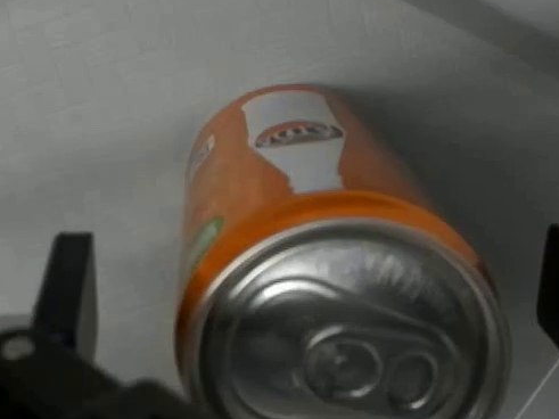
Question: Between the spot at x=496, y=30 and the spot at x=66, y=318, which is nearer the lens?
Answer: The spot at x=66, y=318.

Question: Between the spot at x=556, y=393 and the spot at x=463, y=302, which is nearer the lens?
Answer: The spot at x=463, y=302.

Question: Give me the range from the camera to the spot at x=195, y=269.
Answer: 14.2 cm.

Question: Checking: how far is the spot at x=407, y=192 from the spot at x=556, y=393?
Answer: 14.5 cm.

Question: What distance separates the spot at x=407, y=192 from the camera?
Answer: 14.9 cm.

